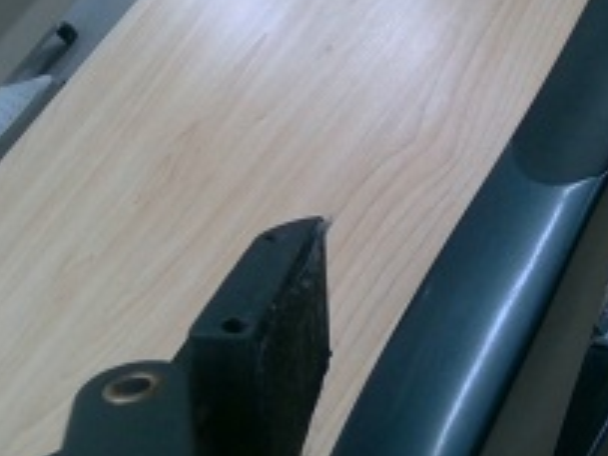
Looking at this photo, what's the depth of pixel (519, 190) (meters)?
Depth: 0.144 m.

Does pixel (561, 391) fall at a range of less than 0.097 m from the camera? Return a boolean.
false

